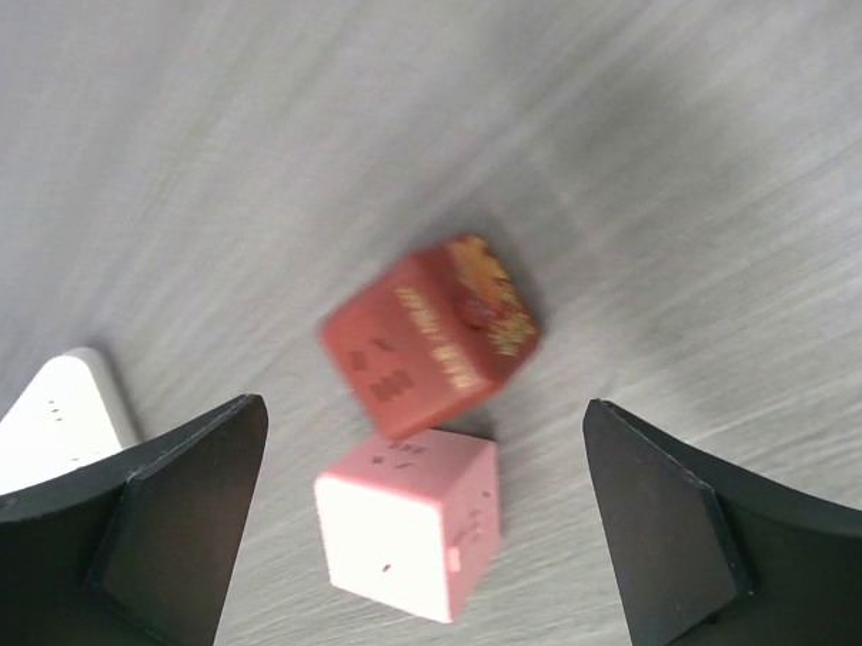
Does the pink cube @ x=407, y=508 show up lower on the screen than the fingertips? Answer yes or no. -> yes
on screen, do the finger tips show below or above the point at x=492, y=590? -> above
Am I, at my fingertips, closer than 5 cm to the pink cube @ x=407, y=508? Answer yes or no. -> no
